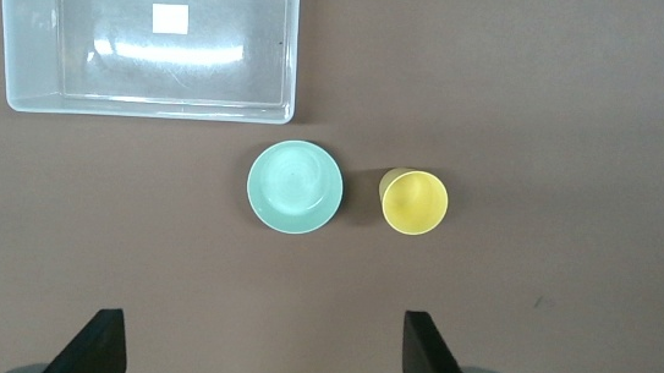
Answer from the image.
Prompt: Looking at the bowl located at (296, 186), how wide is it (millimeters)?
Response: Around 126 millimeters.

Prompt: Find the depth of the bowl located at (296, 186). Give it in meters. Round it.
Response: Around 0.64 meters.

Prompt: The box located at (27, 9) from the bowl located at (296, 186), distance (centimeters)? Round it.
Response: Around 39 centimeters.

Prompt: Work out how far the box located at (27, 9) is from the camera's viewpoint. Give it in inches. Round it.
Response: Around 22 inches.

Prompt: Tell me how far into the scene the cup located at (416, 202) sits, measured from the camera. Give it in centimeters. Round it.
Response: Around 59 centimeters.

